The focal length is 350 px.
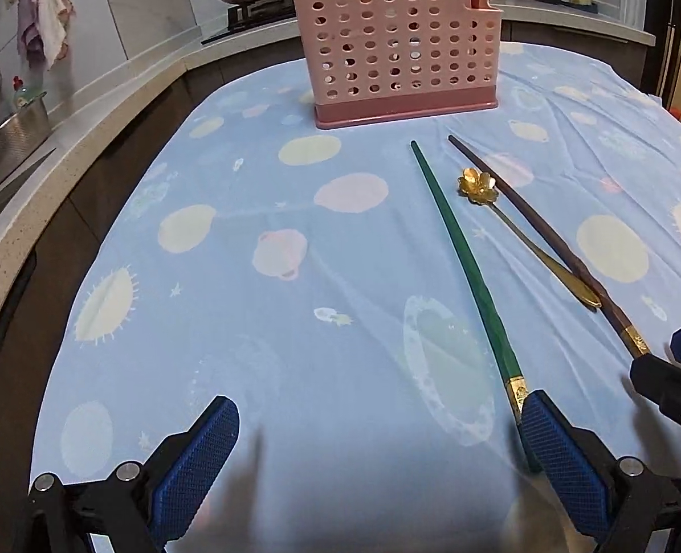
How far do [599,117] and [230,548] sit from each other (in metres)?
0.456

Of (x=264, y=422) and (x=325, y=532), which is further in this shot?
(x=264, y=422)

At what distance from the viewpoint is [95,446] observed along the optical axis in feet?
0.461

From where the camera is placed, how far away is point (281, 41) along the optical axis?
66.1 cm

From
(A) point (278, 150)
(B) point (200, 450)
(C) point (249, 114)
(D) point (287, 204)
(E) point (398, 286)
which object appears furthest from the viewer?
(C) point (249, 114)

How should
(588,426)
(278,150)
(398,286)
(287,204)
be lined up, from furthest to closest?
(278,150) > (287,204) > (398,286) > (588,426)

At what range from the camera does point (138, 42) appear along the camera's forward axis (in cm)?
65.8

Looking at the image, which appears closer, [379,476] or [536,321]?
[379,476]

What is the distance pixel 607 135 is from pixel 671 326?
0.219 metres

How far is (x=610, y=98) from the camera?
30.6 cm

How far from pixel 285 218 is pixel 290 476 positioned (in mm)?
154

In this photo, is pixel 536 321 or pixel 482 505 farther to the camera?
pixel 536 321

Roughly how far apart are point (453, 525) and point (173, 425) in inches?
5.13

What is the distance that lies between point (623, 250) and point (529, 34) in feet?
2.682

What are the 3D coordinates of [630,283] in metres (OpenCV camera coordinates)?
(0.158, 0.002, 0.144)

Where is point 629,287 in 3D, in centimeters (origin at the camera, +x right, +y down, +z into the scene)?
(15.6, 0.4, 14.3)

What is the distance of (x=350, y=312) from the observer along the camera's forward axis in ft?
0.550

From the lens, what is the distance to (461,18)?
22.9 cm

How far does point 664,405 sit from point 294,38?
85.5 cm

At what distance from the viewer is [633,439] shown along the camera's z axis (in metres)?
0.096

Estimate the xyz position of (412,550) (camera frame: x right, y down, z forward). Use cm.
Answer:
(2.3, 9.7, 9.4)

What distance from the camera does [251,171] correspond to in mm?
273

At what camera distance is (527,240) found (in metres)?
0.177
